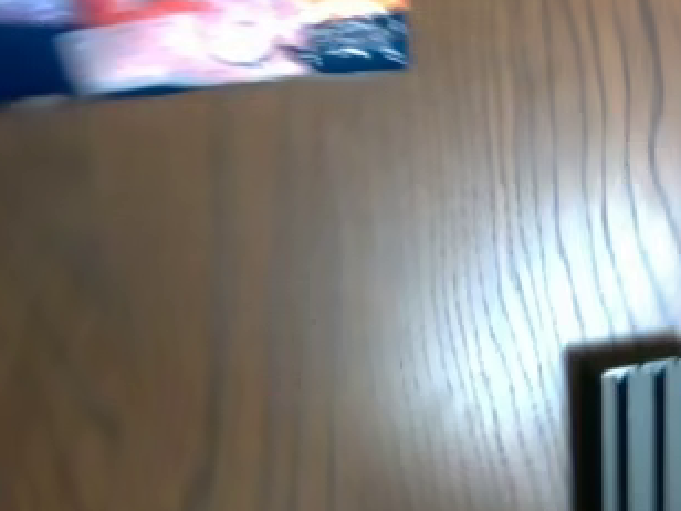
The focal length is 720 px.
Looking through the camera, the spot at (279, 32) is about 23 centimetres away.
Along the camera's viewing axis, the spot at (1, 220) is 28 centimetres out.
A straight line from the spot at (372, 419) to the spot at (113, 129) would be 16 centimetres long.
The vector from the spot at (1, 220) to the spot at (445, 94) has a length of 18 centimetres.
